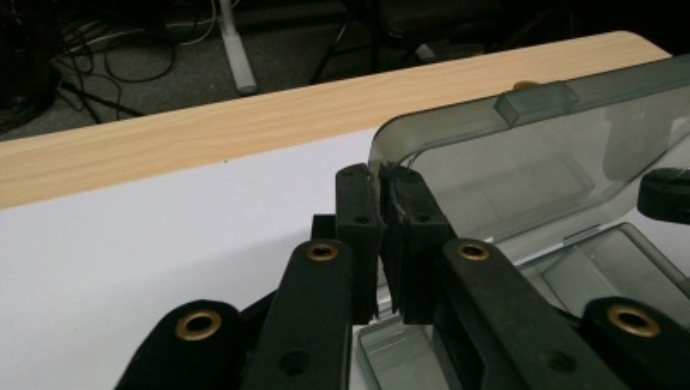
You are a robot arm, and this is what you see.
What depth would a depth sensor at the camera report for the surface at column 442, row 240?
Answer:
8.2 cm.
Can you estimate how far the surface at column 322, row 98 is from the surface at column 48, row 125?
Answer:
120.7 cm.
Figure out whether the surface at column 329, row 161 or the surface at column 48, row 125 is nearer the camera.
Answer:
The surface at column 329, row 161.
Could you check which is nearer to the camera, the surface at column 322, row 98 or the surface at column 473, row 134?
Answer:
The surface at column 473, row 134.
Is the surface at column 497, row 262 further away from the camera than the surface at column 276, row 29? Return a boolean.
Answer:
False
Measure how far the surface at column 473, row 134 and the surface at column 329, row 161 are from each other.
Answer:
19.9 cm.
